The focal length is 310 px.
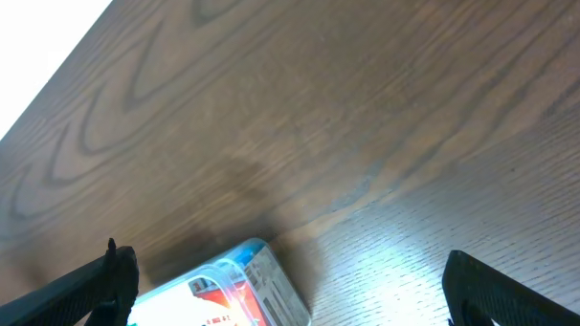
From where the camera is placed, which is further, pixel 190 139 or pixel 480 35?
pixel 190 139

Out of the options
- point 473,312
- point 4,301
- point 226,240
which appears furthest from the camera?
point 4,301

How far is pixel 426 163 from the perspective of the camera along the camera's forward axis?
0.867ft

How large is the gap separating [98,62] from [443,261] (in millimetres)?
437

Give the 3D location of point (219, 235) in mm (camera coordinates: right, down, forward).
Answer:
(-80, 83, 353)

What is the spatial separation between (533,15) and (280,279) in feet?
1.00

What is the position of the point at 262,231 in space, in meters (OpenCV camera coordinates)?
(-0.029, 0.073, 0.332)

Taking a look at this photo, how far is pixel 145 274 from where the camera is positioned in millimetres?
404

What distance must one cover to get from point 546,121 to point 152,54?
0.38 meters

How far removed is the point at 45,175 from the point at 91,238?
0.382ft

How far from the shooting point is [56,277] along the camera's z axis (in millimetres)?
473

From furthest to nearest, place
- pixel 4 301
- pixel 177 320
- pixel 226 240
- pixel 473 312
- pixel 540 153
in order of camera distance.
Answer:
pixel 4 301 > pixel 226 240 > pixel 177 320 > pixel 540 153 > pixel 473 312

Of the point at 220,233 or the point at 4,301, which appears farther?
the point at 4,301

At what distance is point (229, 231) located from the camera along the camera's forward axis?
34.7 cm

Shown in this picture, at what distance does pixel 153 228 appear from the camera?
386 millimetres

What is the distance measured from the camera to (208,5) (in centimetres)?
31.2

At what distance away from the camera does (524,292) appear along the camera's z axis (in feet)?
0.22

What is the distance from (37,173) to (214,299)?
35.8 centimetres

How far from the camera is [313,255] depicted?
315 mm

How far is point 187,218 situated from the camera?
0.36m

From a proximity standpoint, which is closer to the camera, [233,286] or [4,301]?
[233,286]

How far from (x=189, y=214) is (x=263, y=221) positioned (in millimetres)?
95

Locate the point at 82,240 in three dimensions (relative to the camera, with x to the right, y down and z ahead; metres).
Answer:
(-0.294, 0.110, 0.438)
